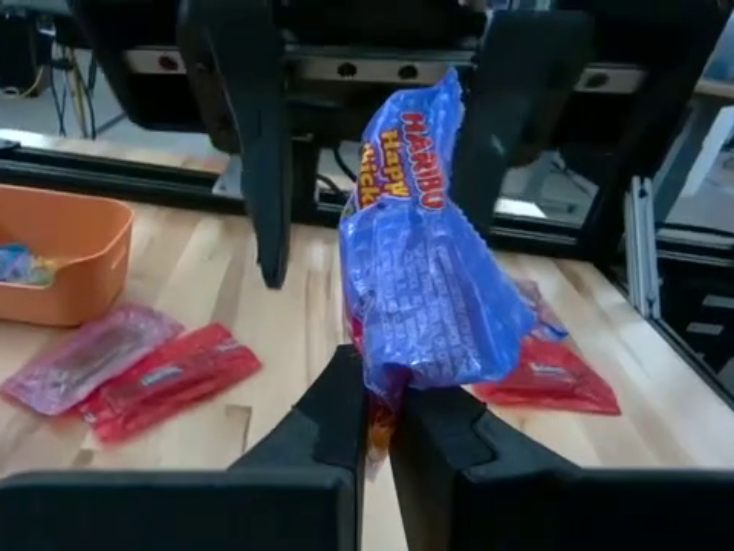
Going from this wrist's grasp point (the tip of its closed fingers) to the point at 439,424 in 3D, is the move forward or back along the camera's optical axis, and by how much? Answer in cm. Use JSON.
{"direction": "back", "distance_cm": 3.9}

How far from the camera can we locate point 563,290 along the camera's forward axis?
0.522 meters

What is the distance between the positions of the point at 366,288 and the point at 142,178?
54.9 cm

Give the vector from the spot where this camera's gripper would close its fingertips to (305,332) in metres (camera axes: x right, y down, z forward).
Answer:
(-0.049, 0.024, 0.268)

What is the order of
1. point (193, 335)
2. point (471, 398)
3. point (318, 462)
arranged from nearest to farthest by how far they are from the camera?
point (318, 462)
point (471, 398)
point (193, 335)

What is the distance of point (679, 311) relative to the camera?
622 mm

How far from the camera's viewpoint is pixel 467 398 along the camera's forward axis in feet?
0.263

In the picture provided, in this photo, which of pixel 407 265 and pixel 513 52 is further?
pixel 513 52

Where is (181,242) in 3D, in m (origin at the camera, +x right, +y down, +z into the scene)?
(-0.178, -0.031, 0.463)

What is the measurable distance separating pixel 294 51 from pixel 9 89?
438.6cm

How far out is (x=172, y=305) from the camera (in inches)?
14.71

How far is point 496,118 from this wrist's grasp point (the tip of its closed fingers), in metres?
0.077

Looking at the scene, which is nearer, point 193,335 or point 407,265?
point 407,265

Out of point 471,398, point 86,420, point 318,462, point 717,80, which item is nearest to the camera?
point 318,462

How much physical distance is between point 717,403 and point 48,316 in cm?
49.6

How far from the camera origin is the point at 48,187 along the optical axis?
0.501 meters

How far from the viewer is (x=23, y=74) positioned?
11.137 ft

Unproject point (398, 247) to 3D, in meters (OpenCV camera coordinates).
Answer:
(0.005, -0.005, 0.090)

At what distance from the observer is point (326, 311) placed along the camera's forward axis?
0.408 metres

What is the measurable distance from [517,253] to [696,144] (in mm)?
1807

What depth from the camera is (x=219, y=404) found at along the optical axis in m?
0.297

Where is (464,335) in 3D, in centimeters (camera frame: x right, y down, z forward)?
(1.6, 1.0, 8.3)

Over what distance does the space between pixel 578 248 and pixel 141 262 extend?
0.473 metres

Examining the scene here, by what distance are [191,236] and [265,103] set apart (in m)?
0.367

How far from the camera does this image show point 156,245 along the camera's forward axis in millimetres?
448

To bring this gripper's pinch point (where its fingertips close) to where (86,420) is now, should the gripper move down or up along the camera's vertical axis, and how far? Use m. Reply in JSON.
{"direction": "down", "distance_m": 0.061}
